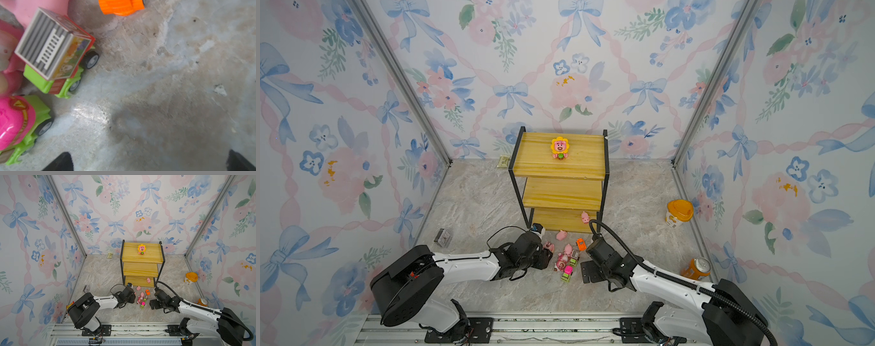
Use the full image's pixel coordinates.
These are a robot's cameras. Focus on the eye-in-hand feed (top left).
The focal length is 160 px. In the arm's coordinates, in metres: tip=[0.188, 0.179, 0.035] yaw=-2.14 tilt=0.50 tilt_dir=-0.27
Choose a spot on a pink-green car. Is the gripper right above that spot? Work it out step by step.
Pink-green car: at (10, 129)
Where the gripper would land: (154, 142)
Error right in the image ≈ -0.083 m
Error up in the image ≈ 0.016 m
Image right, in the arm's axes = (cos(yaw), sin(yaw)) = (cos(-2.14), sin(-2.14)) = (-0.539, -0.842)
Image up, in the arm's axes = (-sin(yaw), cos(yaw)) = (0.842, -0.539)
Move = error right * image right + error up * image up = -0.083 * (-0.539, -0.842) + 0.016 * (0.842, -0.539) = (0.058, 0.061) m
Goal = tip + move = (0.188, 0.179) + (0.058, 0.061) = (0.246, 0.240) m
Distance to move = sqrt(0.058^2 + 0.061^2) = 0.084 m
Lined up (within 0.02 m)? 0.084 >= 0.02, so no
